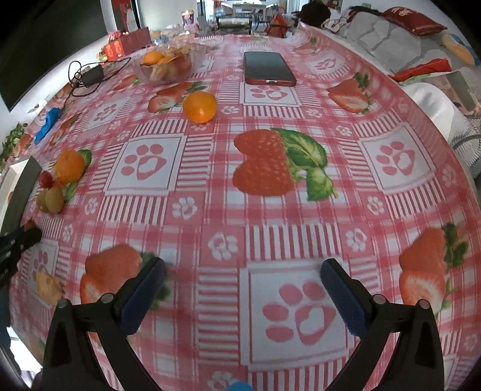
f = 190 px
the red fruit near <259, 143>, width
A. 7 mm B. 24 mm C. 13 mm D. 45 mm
D
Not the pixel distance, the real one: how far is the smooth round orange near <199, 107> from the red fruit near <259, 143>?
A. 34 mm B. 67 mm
B
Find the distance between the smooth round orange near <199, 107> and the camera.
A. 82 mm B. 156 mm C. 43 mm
B
